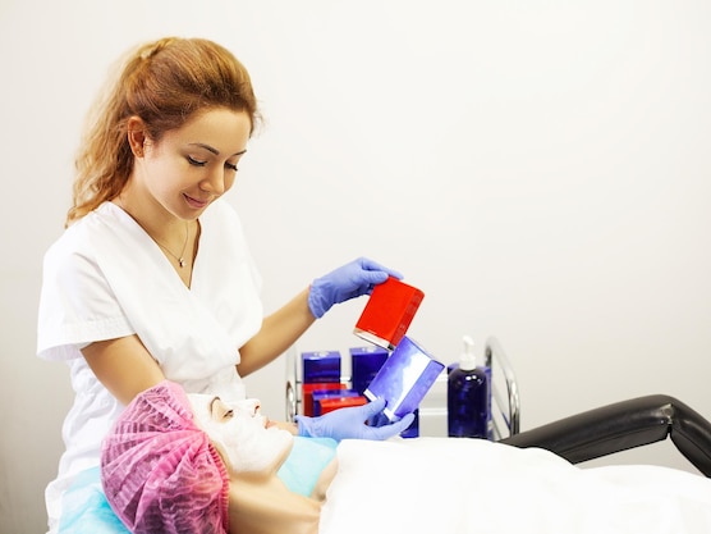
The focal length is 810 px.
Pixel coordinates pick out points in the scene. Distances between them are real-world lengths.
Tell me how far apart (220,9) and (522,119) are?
2.86 feet

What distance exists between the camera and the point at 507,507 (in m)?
1.21

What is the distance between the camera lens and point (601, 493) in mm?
1243

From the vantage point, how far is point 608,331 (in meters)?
2.38

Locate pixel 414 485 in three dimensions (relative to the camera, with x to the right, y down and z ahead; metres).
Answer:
(0.09, 0.33, 1.24)

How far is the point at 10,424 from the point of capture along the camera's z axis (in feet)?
7.75

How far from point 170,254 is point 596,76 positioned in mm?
1318

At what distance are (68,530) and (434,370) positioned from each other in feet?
2.11

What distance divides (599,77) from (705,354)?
883 millimetres

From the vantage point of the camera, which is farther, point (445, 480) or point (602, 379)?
point (602, 379)

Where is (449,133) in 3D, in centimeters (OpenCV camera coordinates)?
(26, -37, 224)

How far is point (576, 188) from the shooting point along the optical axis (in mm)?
2288

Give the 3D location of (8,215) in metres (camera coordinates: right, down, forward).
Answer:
(-0.96, -0.14, 2.23)

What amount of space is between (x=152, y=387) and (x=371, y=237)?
3.69ft

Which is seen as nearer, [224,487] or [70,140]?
[224,487]

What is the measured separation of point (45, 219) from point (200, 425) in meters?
1.29

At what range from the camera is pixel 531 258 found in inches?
91.5

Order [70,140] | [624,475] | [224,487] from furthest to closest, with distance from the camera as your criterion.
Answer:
[70,140]
[624,475]
[224,487]

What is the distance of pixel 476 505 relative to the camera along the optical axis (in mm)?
1211

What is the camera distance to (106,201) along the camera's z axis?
1.54 m

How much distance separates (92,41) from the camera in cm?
215

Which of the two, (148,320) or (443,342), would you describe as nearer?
(148,320)

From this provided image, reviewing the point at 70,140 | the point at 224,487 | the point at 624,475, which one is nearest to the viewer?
the point at 224,487
